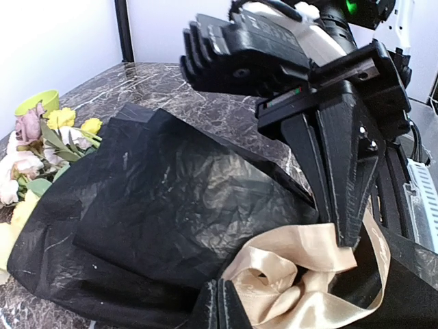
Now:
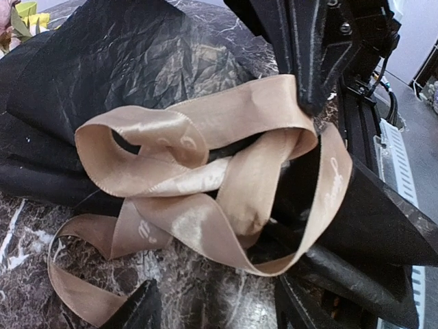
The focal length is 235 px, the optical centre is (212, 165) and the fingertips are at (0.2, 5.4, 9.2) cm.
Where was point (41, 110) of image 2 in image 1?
[111, 248]
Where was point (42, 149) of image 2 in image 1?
[111, 274]
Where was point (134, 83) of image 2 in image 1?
[198, 224]
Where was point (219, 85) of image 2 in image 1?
[270, 213]
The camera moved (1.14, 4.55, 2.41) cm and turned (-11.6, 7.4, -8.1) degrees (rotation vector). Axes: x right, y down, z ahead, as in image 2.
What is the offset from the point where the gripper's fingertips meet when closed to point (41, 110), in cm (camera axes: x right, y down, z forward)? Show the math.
In image 1: (111, 248)
Lens distortion: too large to triangulate
Estimated depth ≈ 10.4 cm
Right of the camera ≈ -9.5 cm
Down from the camera ≈ -3.0 cm
Offset = (right, down, depth) − fingertips = (-9.5, -3.0, 10.4) − (0.2, 5.4, 9.2) = (-9.7, -8.4, 1.2) cm
Between the fingers? no
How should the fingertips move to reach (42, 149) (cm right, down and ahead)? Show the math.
In image 1: (111, 274)
Lens distortion: too large to triangulate
Estimated depth ≈ 12.8 cm
Right of the camera ≈ -11.3 cm
Down from the camera ≈ -1.1 cm
Offset = (right, down, depth) − fingertips = (-11.3, -1.1, 12.8) − (0.2, 5.4, 9.2) = (-11.5, -6.5, 3.6) cm
Between the fingers? no
